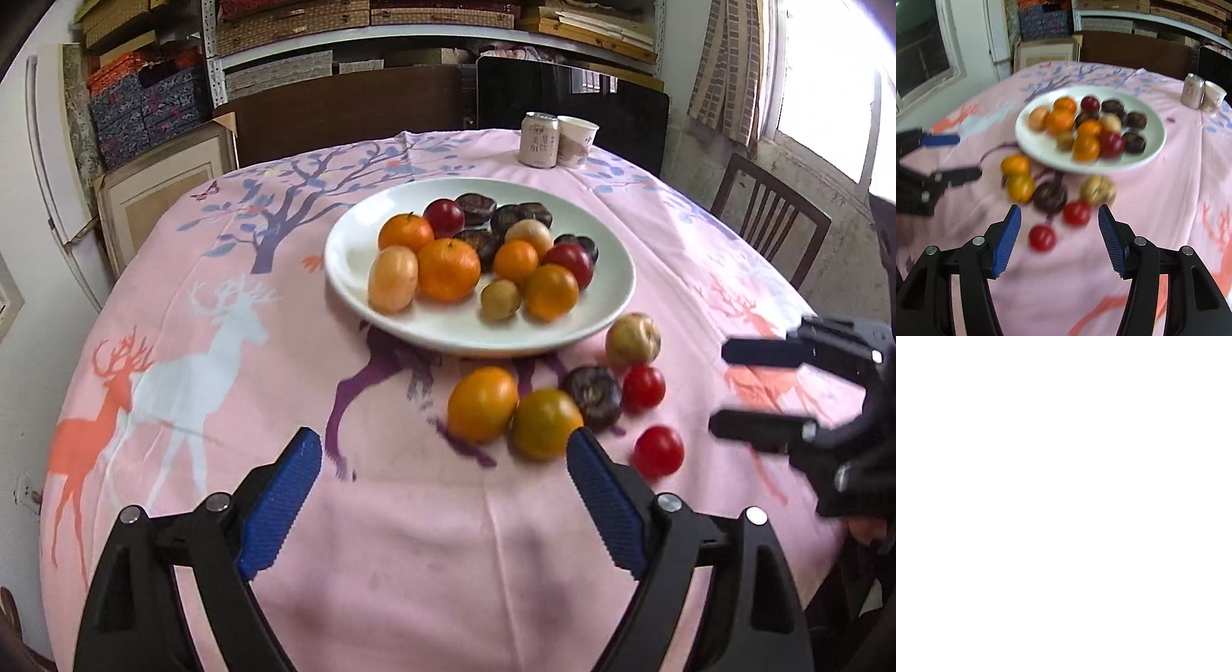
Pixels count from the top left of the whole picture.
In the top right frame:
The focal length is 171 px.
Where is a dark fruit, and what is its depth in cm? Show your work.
Location: (1050, 197)
Opposite edges: (1033, 194), (1066, 201)
Apparent size = √((1066 − 1033)² + (201 − 194)²) = 34 px
Real size ≈ 4.1 cm
Depth = focal length × real size / apparent size = 171 × 4.1 / 34 = 20.6 cm
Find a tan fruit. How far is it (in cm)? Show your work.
Location: (1097, 191)
Opposite edges: (1079, 192), (1115, 188)
Apparent size = √((1115 − 1079)² + (192 − 188)²) = 36 px
Real size ≈ 4.0 cm
Depth = focal length × real size / apparent size = 171 × 4.0 / 36 = 19.0 cm
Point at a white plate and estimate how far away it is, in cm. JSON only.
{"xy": [1156, 140], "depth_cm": 23.4}
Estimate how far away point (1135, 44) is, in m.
0.874
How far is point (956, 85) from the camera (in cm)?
105.7
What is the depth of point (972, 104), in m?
0.441
